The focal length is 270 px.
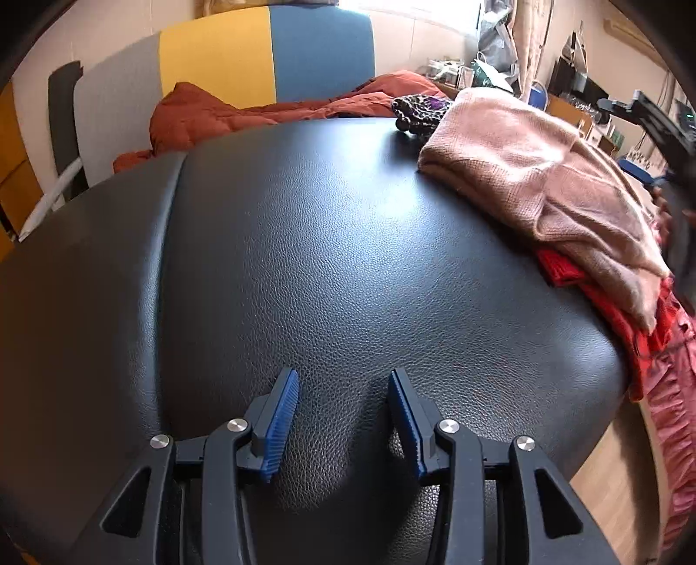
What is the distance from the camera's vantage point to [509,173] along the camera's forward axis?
21.0 centimetres

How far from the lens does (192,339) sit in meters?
0.141

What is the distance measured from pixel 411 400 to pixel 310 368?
0.202 ft

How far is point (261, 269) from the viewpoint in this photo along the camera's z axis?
175 millimetres

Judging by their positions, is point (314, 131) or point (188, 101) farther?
point (188, 101)

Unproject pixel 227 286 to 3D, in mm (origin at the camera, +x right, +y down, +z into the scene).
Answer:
(-76, -10, 165)

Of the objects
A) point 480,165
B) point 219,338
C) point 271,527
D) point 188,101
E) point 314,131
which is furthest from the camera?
point 188,101

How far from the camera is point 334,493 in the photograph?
0.100 meters

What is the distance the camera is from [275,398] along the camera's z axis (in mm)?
94

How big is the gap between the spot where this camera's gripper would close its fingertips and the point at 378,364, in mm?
21

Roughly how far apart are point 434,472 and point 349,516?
0.062 meters

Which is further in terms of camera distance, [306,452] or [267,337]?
[267,337]

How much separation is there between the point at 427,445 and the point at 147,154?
78.5cm

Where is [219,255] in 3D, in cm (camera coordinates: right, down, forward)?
(-9.1, -3.4, 18.2)

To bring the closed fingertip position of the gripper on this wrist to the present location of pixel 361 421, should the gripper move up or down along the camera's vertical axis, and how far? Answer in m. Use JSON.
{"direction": "down", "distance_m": 0.023}

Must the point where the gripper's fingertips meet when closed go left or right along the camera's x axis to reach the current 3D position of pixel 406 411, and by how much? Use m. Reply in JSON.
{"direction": "right", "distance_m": 0.023}

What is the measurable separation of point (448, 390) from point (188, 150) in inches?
17.80

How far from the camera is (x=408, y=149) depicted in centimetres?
31.2

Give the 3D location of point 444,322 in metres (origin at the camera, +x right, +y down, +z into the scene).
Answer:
(0.063, 0.012, 0.157)

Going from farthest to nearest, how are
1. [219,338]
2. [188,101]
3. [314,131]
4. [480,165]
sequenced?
1. [188,101]
2. [314,131]
3. [480,165]
4. [219,338]

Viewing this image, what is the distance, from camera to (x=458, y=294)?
170 millimetres

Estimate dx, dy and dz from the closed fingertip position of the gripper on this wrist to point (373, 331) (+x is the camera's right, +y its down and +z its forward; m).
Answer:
(0.018, -0.018, 0.021)

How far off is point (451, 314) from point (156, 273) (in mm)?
215

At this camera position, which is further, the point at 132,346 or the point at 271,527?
the point at 132,346

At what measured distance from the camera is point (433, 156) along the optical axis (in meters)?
0.258

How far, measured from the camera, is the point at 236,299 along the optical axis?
16.0cm

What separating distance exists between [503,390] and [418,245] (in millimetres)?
120
